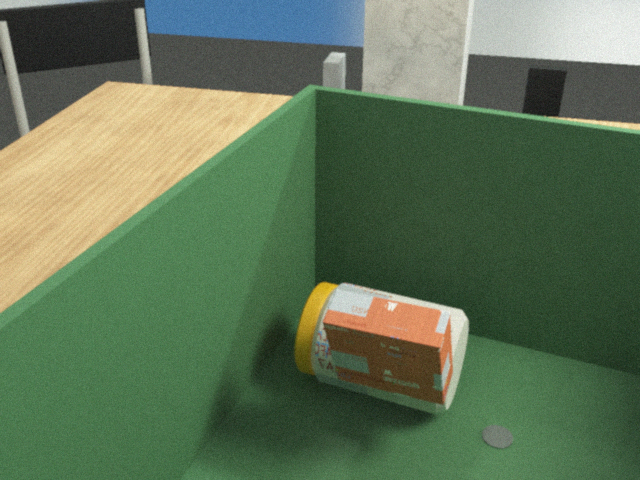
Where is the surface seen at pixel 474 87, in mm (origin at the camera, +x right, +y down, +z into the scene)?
(878, -866, 4048)

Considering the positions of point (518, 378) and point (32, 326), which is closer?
point (32, 326)

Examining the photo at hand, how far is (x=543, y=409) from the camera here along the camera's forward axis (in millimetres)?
585

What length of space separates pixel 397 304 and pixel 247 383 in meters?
0.183

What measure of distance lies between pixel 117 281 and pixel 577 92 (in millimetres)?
3996

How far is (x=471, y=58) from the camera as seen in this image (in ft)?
14.917

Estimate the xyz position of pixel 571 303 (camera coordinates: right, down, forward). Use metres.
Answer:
(0.217, 0.055, 0.614)

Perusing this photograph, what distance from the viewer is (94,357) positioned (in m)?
0.392

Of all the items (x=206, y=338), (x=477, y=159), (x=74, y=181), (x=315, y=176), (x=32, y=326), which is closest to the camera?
(x=32, y=326)

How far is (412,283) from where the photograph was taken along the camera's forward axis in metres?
0.668

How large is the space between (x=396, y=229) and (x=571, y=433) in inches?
8.81

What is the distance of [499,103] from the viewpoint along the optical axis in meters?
3.819

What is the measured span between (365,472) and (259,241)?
0.635ft

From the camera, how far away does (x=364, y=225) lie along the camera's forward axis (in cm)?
65.8

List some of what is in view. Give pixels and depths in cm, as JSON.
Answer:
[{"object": "coin", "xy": [497, 436], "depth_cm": 55.6}]

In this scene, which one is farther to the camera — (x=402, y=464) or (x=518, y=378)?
(x=518, y=378)

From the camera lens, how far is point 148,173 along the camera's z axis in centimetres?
98.0

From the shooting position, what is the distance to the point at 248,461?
535mm
